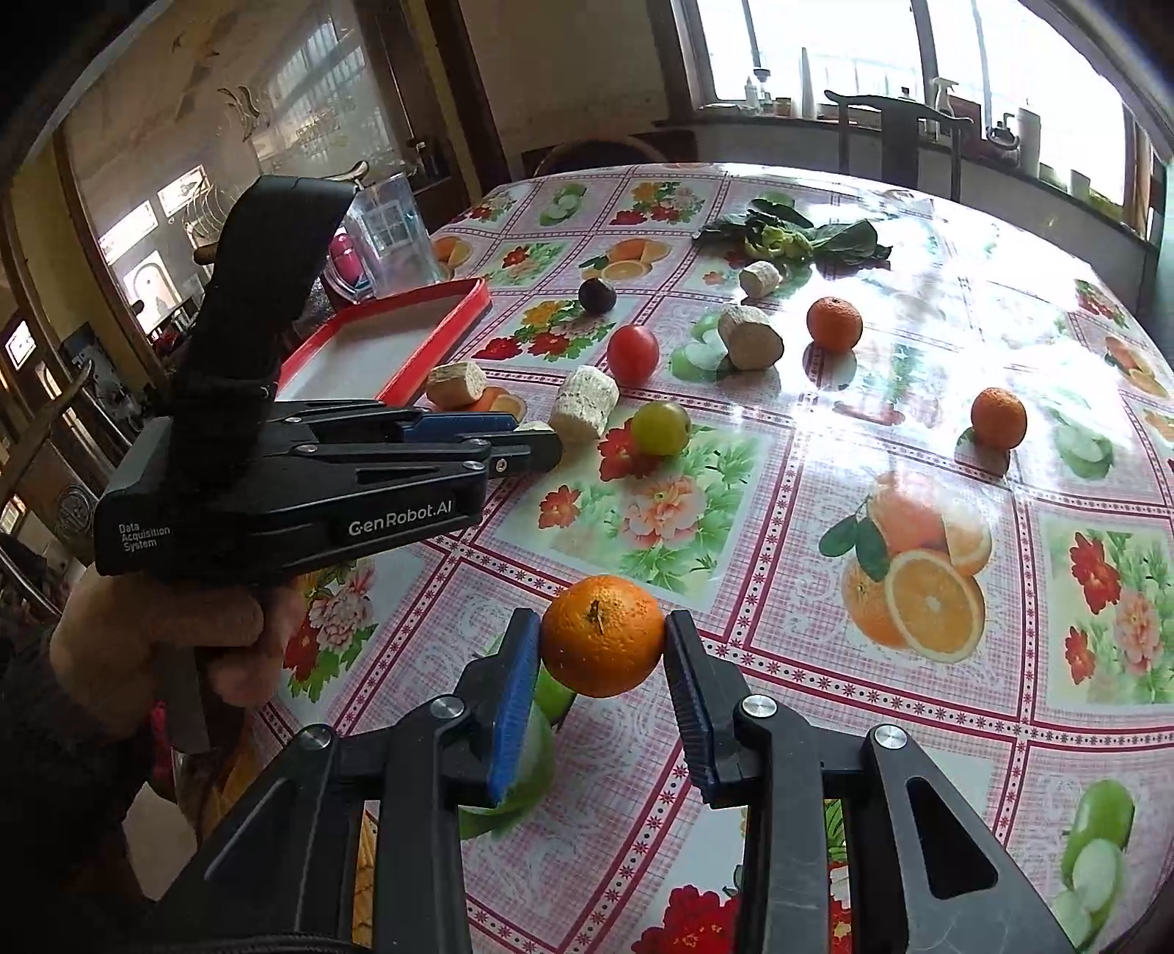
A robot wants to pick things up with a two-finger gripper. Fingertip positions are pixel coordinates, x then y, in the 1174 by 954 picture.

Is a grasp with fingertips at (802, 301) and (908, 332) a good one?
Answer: No

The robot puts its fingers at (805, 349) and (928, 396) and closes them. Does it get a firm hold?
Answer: No

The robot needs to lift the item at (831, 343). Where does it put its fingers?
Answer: [[776, 318], [892, 352]]

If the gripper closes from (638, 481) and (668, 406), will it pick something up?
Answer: Yes

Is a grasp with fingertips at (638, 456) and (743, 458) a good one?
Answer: No

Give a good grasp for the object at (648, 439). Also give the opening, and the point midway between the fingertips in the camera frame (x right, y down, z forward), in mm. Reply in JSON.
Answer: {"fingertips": [[588, 434], [741, 450]], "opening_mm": 75, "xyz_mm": [30, -30, 209]}

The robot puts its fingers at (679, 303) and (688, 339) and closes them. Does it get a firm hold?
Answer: No

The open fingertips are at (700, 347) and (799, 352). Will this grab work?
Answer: Yes

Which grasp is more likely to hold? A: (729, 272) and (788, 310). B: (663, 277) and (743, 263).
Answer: A

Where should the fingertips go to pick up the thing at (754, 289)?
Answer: [[719, 296], [799, 280]]

